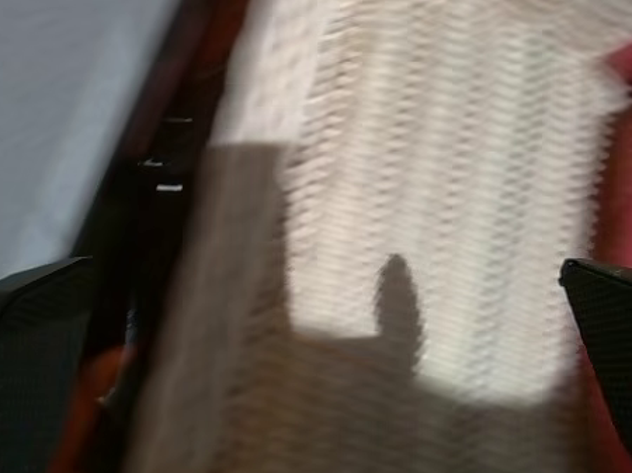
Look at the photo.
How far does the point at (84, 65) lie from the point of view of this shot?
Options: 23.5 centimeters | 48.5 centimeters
48.5 centimeters

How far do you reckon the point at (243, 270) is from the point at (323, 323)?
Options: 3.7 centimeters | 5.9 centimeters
5.9 centimeters

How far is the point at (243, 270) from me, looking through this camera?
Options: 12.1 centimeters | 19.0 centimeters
12.1 centimeters

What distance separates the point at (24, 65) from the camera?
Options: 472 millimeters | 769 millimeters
472 millimeters

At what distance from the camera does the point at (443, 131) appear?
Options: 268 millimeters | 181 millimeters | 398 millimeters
181 millimeters

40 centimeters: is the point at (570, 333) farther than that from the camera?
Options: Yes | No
No

